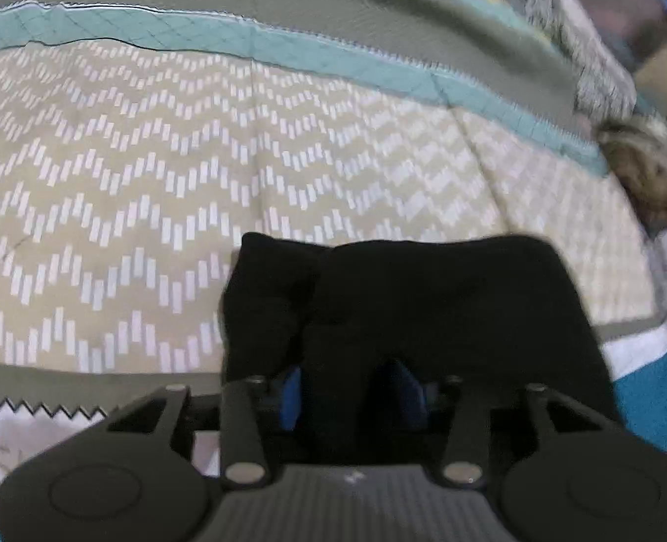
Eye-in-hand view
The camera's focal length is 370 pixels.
lens-to-chevron bedspread @ (147, 185) distance	0.185 m
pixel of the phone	not in frame
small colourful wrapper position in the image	not in the image
closest between the spot at (271, 130) and the spot at (517, 72)	the spot at (271, 130)
